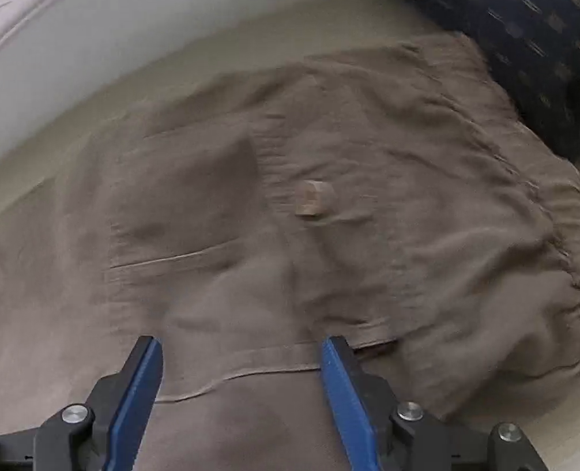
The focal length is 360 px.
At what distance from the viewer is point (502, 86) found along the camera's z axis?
0.633ft

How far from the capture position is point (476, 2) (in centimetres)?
18.1

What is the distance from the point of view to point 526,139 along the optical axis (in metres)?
0.17

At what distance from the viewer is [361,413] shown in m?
0.07

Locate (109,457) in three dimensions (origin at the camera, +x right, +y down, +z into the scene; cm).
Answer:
(-3.4, 4.4, 5.3)

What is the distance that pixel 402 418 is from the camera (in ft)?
0.22

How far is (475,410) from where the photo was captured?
0.12 metres

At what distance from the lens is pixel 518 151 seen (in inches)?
6.47

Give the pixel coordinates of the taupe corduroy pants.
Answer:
[296,267]

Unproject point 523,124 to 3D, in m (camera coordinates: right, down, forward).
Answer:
(0.153, -0.073, 0.185)

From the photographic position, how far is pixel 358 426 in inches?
2.79
